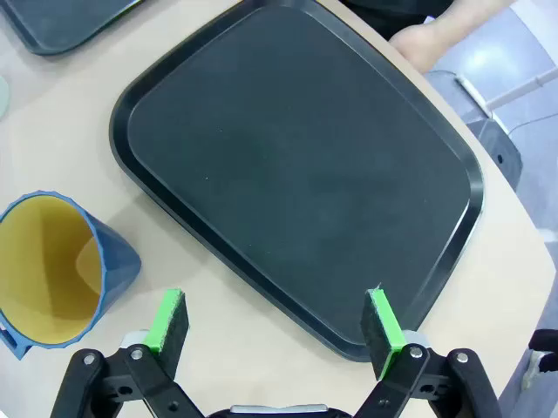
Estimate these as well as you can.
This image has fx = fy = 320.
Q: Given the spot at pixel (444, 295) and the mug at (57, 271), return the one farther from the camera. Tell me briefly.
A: Farther: the spot at pixel (444, 295)
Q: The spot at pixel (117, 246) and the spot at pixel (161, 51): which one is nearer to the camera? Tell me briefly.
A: The spot at pixel (117, 246) is in front.
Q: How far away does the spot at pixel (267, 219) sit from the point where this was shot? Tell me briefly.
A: That's 26.3 cm.
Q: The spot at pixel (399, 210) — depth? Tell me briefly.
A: 29.3 cm or so.
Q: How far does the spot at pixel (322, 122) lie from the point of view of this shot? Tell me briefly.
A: Its depth is about 28.4 cm.
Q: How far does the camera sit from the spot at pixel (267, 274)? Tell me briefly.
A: Maybe 25.8 cm.
